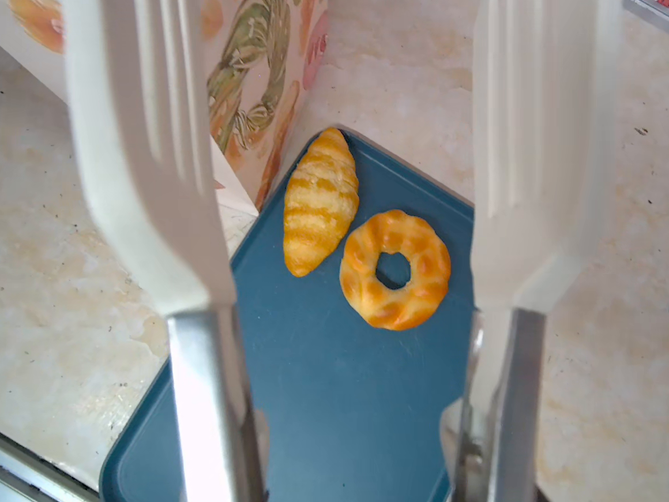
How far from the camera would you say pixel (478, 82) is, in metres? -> It's roughly 0.087 m from the lens.
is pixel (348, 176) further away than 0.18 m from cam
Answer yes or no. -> Yes.
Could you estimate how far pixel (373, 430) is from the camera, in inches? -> That's 13.9 in.
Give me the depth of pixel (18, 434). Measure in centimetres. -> Its depth is about 35.8 cm.
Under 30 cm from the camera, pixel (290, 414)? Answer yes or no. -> No.
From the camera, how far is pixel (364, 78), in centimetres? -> Roughly 42.4 cm.
